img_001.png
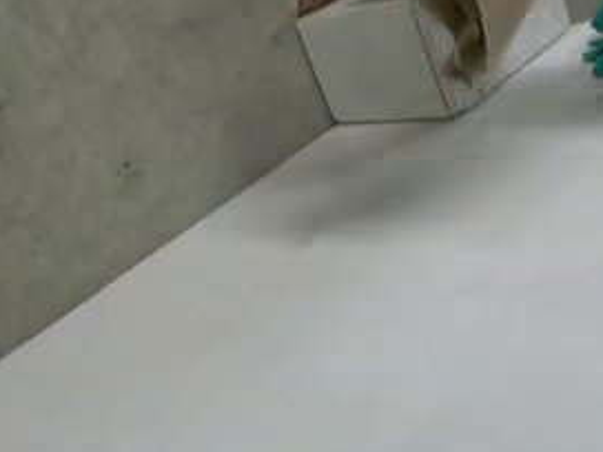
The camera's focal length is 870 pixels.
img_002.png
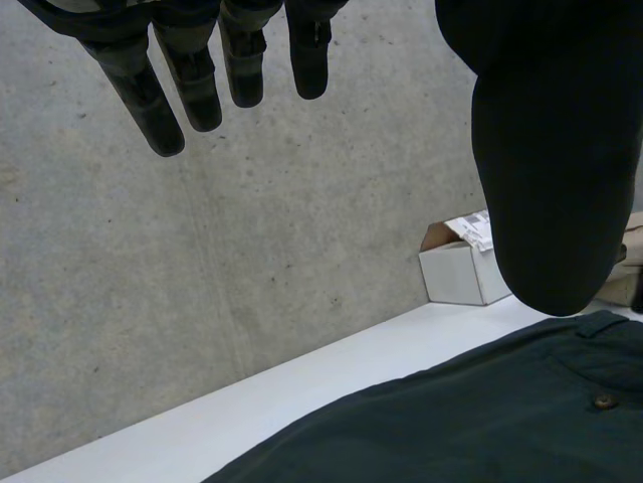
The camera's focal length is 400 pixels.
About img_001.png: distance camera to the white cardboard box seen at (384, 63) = 0.770 m
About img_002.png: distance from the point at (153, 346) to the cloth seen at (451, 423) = 0.505 m
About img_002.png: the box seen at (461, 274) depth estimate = 0.769 m
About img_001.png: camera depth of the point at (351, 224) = 0.626 m
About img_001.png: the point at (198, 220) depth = 0.776 m
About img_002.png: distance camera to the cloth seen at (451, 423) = 0.287 m
